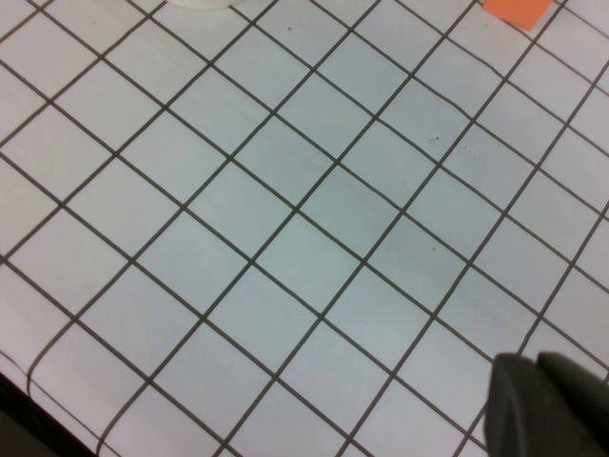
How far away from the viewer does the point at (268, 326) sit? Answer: About 30.6 centimeters
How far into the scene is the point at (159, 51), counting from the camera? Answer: About 34.4 centimeters
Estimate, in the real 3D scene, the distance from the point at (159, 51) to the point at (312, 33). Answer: About 9.5 centimeters
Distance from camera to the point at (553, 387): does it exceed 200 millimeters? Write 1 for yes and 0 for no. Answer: 0
